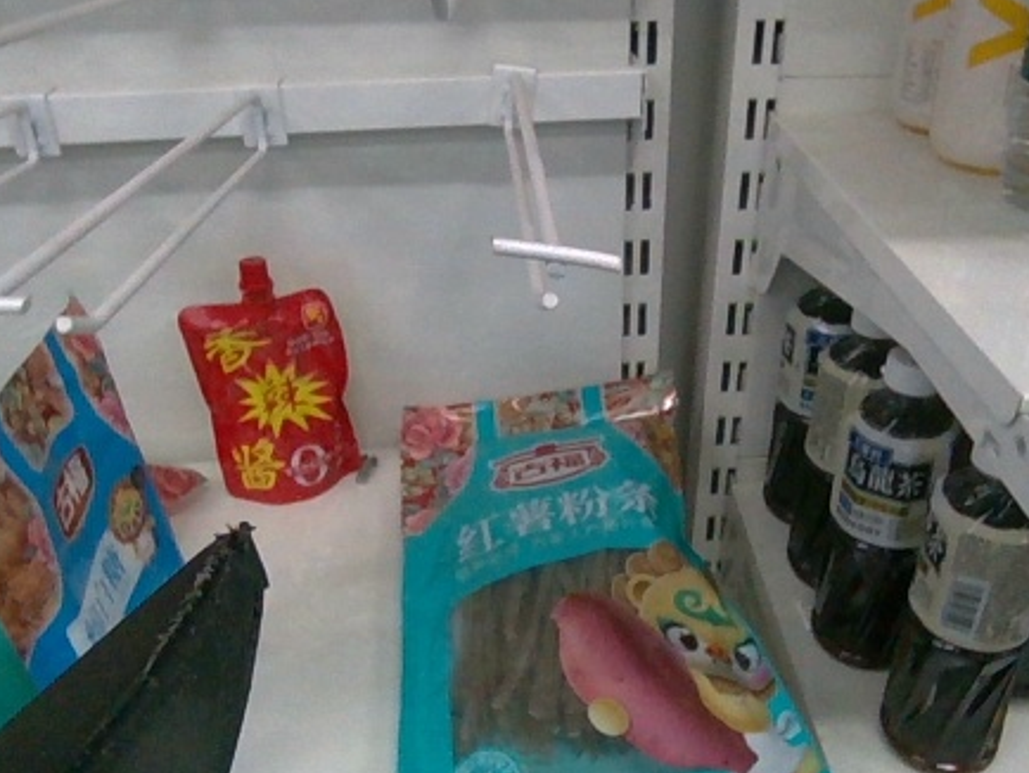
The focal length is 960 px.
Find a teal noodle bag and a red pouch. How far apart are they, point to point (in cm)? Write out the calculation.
Teal noodle bag: at (610, 743), depth ≈ 43.8 cm
Red pouch: at (266, 352), depth ≈ 61.8 cm
Offset across the image ≈ 27.9 cm
Depth offset = 61.8 - 43.8 = 18.0 cm
Distance = sqrt(offset across the image^2 + depth offset^2) = sqrt(27.9^2 + 18.0^2) = 33.2 cm
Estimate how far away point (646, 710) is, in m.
0.452
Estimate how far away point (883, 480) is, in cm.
52.8
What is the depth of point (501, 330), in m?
0.685
